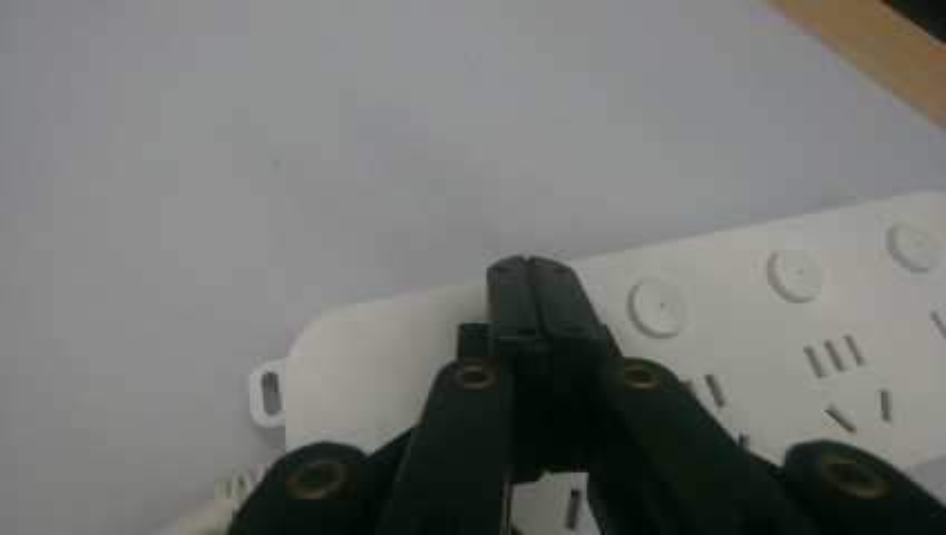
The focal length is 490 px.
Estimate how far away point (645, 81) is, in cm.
19.7
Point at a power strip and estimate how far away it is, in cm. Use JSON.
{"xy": [786, 310], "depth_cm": 12.6}
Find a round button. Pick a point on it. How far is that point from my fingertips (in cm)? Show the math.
Where the fingertips would meet: pixel (510, 295), depth ≈ 11.2 cm
Round button: pixel (654, 299), depth ≈ 12.1 cm
Forward = object depth − fingertip depth = 12.1 − 11.2 = 0.9 cm
Right of the fingertips ≈ 3.7 cm
Down from the fingertips ≈ 0.2 cm
Straight-line distance = √(forward² + right² + down²) = √(0.9² + 3.7² + 0.2²) = 3.8 cm
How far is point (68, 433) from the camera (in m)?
0.119
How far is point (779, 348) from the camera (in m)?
0.121
